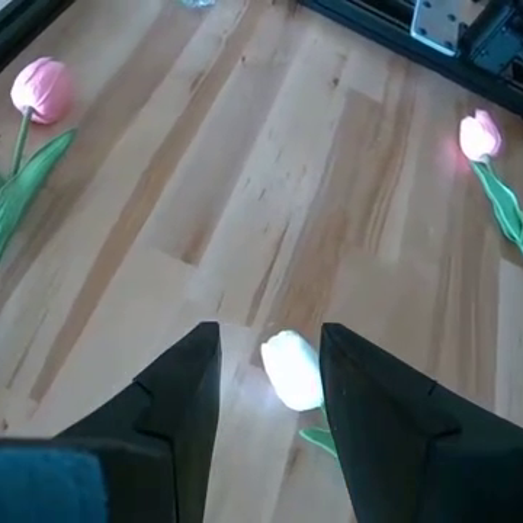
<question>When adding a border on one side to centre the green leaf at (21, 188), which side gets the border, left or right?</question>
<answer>left</answer>
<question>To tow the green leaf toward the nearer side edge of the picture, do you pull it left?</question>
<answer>yes</answer>
